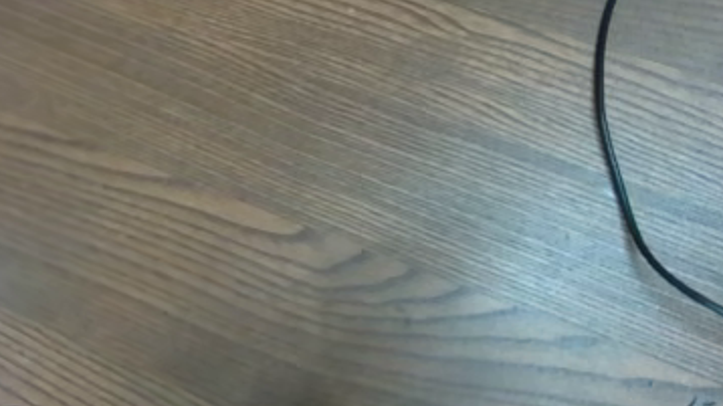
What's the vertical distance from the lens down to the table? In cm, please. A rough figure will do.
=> It's 39 cm up.
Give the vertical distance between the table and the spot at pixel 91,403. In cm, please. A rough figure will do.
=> It's 0 cm up.
